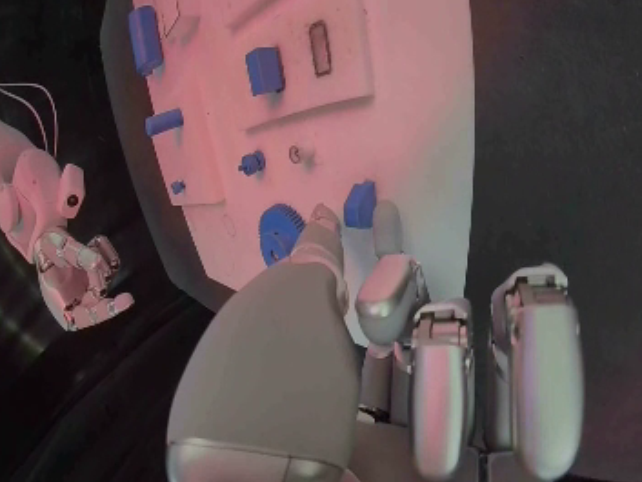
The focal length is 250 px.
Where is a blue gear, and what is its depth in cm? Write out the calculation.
Pixel: (280, 226)
Opposite edges: (264, 257), (288, 208)
Apparent size = √((288 - 264)² + (257 - 208)²) = 55 px
Physical size ≈ 4.3 cm
Depth = focal length · physical size / apparent size = 250 · 4.3 / 55 = 19.5 cm
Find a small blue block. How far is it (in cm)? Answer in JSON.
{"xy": [361, 204], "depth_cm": 13.5}
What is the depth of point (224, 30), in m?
0.145
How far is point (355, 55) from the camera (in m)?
0.110
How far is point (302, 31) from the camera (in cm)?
11.5
